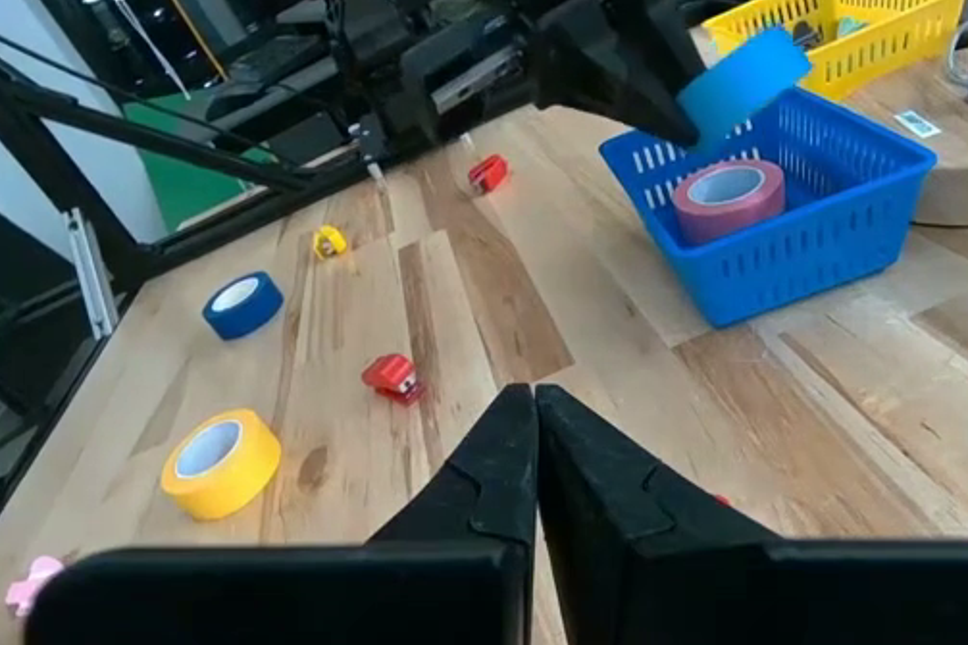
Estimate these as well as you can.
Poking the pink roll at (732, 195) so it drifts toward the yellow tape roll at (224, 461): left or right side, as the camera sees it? Right
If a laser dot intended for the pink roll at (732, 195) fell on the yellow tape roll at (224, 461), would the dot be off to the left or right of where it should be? Left
